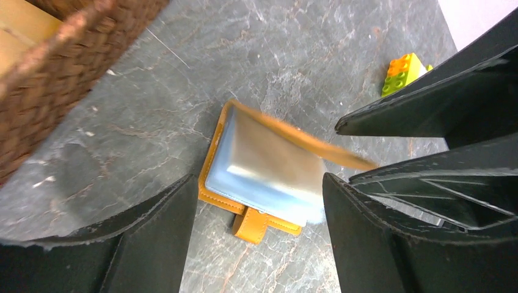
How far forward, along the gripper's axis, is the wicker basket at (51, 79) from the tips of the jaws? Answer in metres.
0.006m
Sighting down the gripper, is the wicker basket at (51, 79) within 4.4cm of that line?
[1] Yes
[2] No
2
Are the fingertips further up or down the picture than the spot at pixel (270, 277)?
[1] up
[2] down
1
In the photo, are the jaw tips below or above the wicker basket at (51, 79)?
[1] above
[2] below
2
